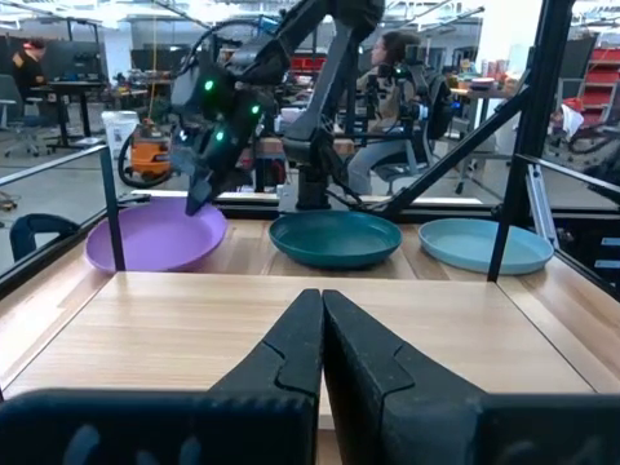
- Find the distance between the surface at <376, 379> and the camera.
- Relative to the camera, the surface at <376, 379> sits at a depth of 6.3 centimeters.
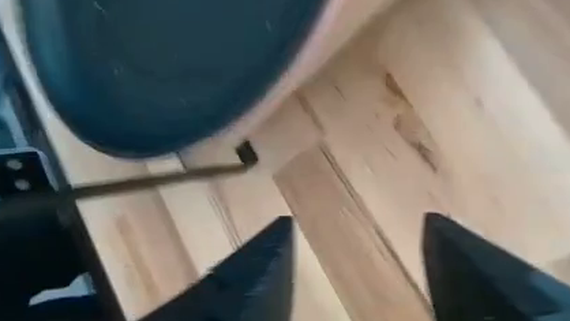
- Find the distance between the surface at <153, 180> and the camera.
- Relative to the camera, the surface at <153, 180> sits at a depth of 21.3 centimeters.
